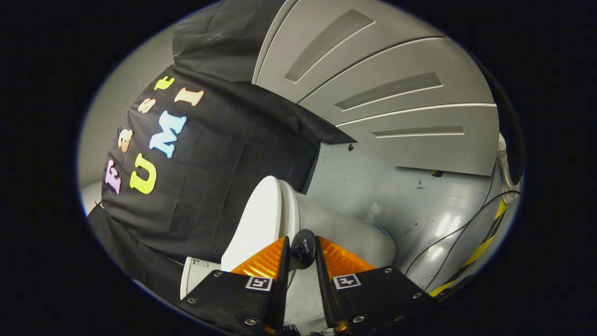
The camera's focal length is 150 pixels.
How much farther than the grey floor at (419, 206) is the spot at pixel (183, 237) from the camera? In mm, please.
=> Approx. 402 millimetres.
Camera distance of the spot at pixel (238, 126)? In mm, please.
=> Approx. 998 millimetres.
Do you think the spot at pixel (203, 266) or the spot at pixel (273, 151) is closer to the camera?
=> The spot at pixel (203, 266).
